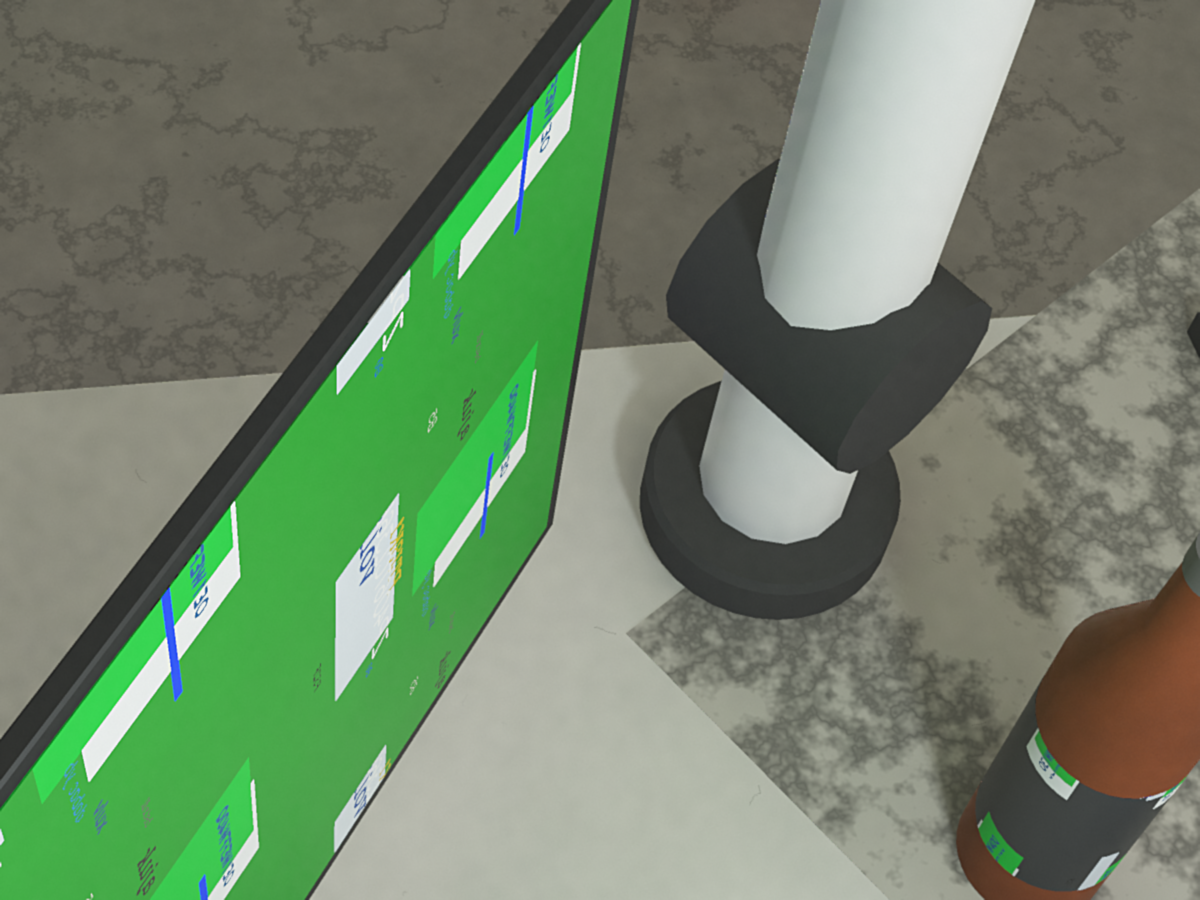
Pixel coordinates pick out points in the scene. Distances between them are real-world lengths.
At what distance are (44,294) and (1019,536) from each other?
1353 mm

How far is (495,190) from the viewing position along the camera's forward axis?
68.7cm

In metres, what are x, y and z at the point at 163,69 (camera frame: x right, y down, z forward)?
(-0.487, -0.424, 2.466)

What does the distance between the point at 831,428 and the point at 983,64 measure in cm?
21.1

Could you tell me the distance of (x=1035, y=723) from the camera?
3.246 ft

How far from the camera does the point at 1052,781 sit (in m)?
0.99

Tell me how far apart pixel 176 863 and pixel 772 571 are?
50.2 centimetres

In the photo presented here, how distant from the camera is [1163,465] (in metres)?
1.25

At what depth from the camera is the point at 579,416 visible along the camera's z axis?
4.045ft

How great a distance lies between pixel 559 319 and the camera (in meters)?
0.85

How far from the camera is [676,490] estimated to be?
1.17m

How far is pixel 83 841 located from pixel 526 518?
0.38 meters

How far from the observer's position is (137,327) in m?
2.27

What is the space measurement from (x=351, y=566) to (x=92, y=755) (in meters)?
0.17

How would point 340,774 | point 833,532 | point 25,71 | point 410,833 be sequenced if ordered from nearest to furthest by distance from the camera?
point 340,774, point 410,833, point 833,532, point 25,71

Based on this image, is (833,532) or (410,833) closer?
(410,833)

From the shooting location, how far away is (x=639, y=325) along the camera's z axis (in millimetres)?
2343

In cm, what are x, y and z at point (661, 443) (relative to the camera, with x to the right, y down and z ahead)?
(3.3, -0.3, 118.6)

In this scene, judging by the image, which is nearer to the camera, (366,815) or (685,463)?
(366,815)

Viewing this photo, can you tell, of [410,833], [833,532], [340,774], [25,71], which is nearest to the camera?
[340,774]

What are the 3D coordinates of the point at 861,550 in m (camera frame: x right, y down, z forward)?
(0.137, 0.053, 1.163)

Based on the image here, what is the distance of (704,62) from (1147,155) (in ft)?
1.71
